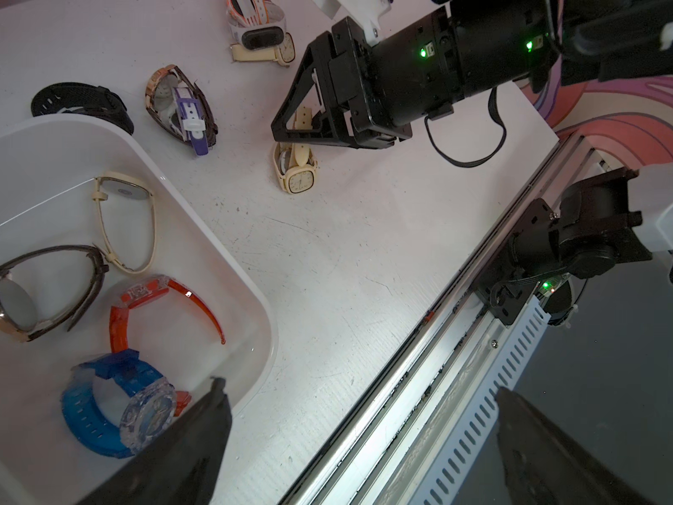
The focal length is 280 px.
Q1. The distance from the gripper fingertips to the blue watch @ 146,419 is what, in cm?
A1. 18.9 centimetres.

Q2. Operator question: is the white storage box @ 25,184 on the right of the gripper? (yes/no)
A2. No

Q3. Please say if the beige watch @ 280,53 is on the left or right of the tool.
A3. Left, I think.

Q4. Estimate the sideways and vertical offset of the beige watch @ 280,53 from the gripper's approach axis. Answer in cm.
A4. Aligning the claw with the beige watch @ 280,53 in the tool frame takes 9.4 centimetres to the left and 13.0 centimetres up.

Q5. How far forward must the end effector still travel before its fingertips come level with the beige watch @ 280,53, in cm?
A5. 33.6 centimetres along the approach axis.

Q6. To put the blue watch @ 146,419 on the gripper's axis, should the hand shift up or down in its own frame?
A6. For pointing at the blue watch @ 146,419, the required vertical shift in the end effector's frame is down.

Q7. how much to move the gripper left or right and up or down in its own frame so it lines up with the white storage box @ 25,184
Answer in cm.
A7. Move the gripper 26.7 centimetres to the left and 2.9 centimetres up.

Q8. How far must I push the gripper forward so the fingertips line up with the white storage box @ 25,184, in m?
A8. Roughly 0.161 metres ahead of the tips.

